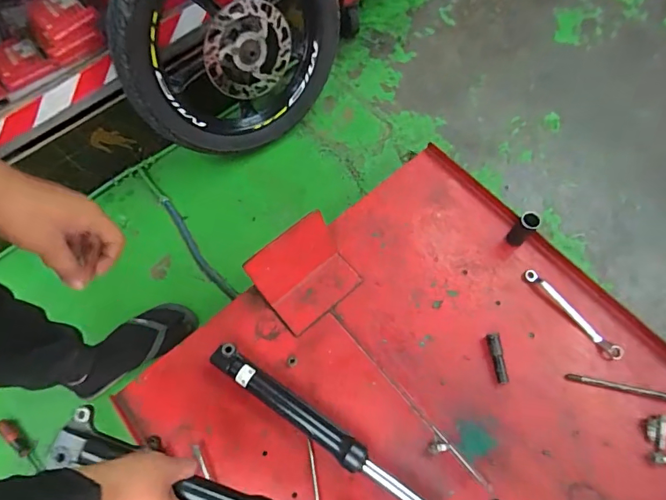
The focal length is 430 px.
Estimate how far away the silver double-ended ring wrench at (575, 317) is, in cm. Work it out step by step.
Edge pixels: (524, 271), (621, 358)
Actual size across the view: about 22.0 cm
Size in the image = sqrt((621 - 524)^2 + (358 - 271)^2) = 130 px
Depth = focal length * actual size / size in the image = 430 * 22.0 / 130 = 72.8 cm
